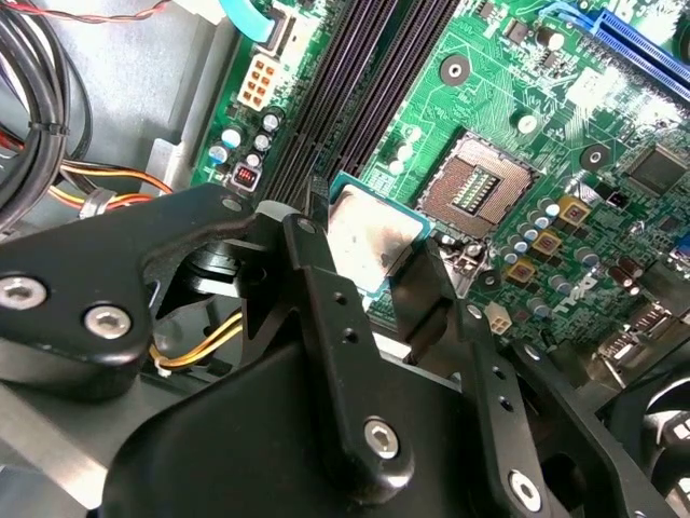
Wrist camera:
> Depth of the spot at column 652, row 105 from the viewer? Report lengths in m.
0.174 metres.
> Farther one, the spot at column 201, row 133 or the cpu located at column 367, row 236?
The spot at column 201, row 133.
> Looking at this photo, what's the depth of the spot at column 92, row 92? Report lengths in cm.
19.1 centimetres.
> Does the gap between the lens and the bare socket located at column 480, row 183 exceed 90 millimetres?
Yes.
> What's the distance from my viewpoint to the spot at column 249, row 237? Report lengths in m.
0.108 metres.
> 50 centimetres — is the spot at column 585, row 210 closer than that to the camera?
Yes.
